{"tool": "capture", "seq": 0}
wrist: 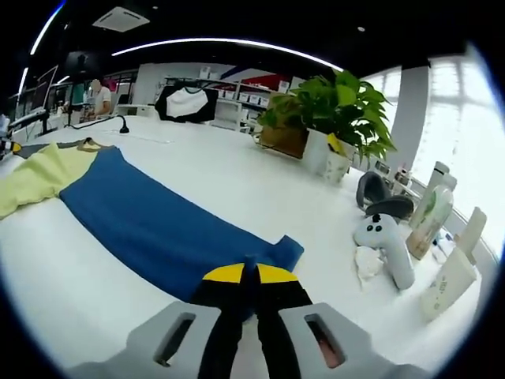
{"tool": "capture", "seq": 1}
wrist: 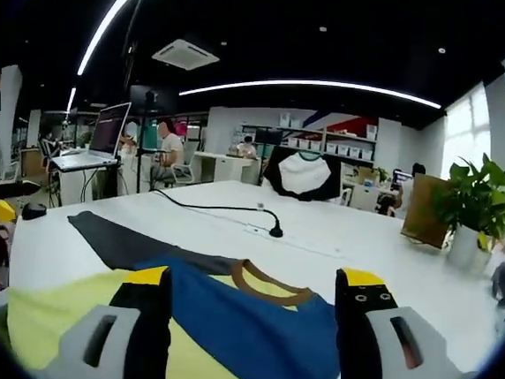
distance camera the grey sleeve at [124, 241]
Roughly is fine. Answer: 12 in
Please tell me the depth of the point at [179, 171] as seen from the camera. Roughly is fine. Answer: 90 in
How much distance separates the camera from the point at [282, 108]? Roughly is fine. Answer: 207 in
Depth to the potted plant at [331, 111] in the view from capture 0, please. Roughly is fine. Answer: 15 in
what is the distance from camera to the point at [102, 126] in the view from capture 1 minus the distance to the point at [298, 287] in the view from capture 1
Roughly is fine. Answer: 15 in
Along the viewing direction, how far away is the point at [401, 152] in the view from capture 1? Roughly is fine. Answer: 143 in
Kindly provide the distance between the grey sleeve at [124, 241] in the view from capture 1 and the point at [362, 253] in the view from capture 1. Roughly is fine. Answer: 22 in
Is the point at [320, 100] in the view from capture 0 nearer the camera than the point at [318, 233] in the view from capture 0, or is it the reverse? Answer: the point at [318, 233] in the view from capture 0
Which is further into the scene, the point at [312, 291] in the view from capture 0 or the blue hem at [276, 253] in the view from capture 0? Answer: the blue hem at [276, 253] in the view from capture 0
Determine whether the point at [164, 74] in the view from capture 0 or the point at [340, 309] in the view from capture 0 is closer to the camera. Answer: the point at [340, 309] in the view from capture 0
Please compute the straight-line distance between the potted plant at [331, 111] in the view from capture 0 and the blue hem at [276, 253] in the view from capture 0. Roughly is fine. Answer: 16 in
